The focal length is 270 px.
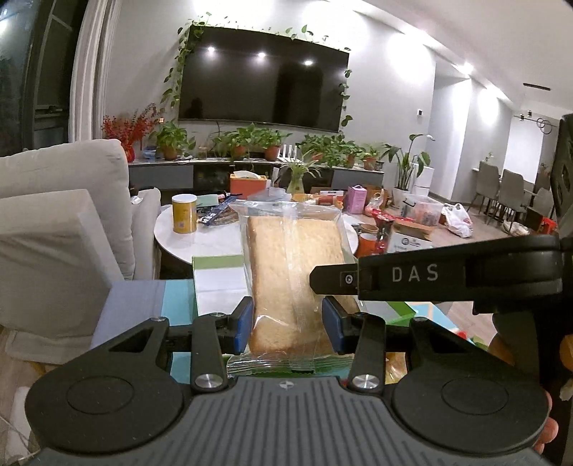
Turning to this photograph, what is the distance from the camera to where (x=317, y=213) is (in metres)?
0.18

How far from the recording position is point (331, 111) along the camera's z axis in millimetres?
2484

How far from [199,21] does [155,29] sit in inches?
16.00

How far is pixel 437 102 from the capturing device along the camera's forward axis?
3.09 metres

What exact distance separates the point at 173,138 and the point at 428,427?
7.550ft

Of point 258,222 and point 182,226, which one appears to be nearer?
point 258,222

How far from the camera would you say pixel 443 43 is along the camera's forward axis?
89.29 inches

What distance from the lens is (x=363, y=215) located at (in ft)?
8.40

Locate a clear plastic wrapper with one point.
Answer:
[293, 272]

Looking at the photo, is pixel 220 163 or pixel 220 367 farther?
pixel 220 163

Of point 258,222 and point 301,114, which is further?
point 301,114

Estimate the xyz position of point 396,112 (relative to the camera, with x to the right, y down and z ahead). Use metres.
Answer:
(1.320, -1.530, 2.752)

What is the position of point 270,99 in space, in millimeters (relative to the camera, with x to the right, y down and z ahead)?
(-147, -1304, 2240)

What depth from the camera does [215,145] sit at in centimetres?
225.6

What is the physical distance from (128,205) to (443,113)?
425.5 centimetres

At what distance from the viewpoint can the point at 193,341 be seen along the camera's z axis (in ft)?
0.26

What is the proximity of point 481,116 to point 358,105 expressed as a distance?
2720 millimetres

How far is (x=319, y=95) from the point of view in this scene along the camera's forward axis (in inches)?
93.39
